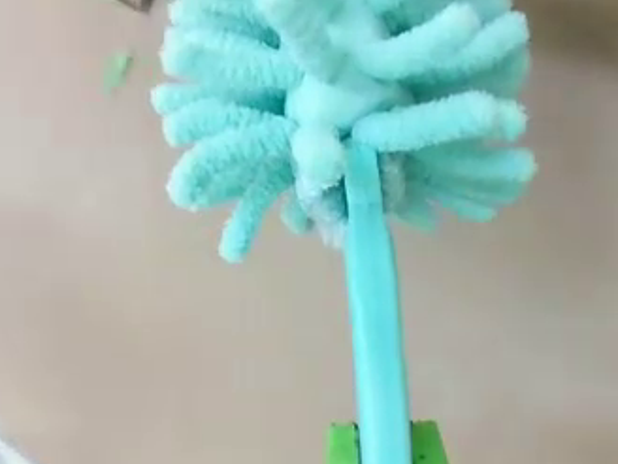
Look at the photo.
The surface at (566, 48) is 0.0 cm above the table.
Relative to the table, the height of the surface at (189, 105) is 24.2 cm.
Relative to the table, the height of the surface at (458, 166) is 21.8 cm.
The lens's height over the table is 37.5 cm.
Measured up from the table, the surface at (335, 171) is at 24.0 cm.
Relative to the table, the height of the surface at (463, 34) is 23.9 cm.
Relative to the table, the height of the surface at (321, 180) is 24.1 cm.
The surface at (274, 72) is 24.3 cm above the table.
